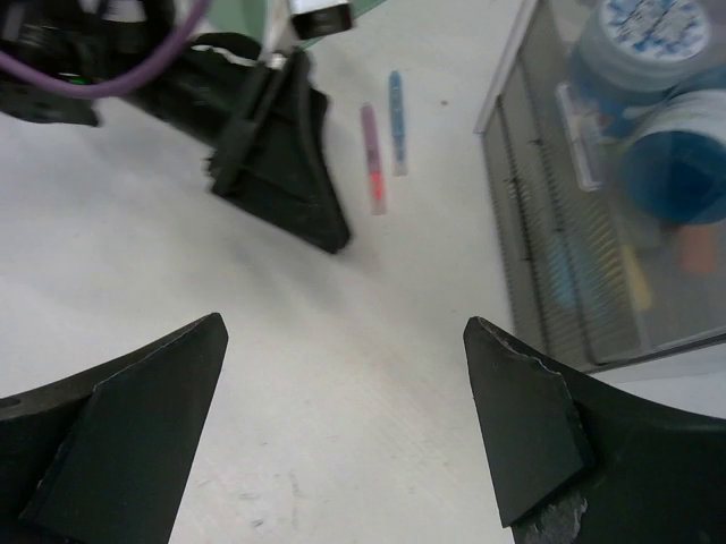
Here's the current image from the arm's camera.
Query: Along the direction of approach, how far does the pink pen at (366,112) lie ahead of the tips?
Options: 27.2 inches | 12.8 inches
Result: 12.8 inches
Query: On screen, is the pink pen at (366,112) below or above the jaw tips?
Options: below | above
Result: above
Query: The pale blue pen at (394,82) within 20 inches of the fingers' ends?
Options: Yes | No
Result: Yes
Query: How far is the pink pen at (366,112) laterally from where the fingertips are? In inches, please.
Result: right by 0.3 inches
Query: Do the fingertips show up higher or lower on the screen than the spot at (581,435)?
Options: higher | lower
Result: higher
